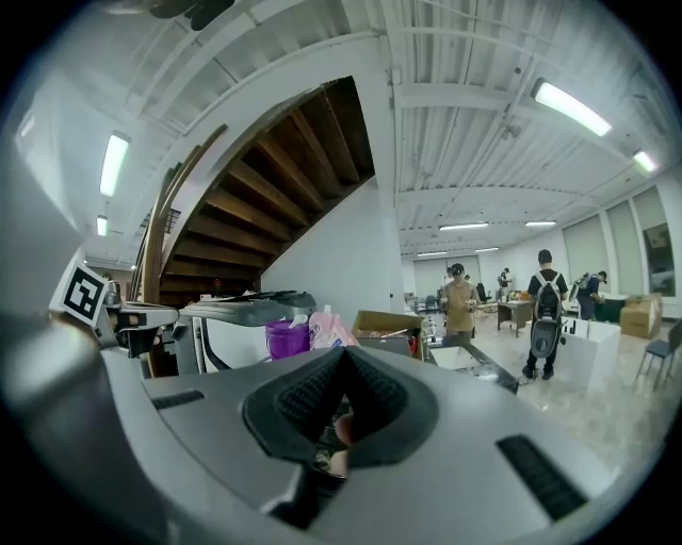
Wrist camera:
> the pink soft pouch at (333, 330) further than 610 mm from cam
no
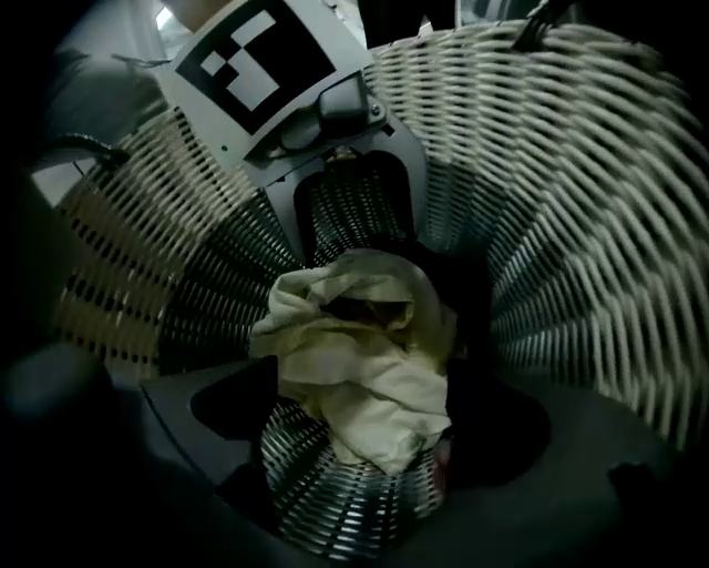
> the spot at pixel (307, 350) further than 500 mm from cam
no
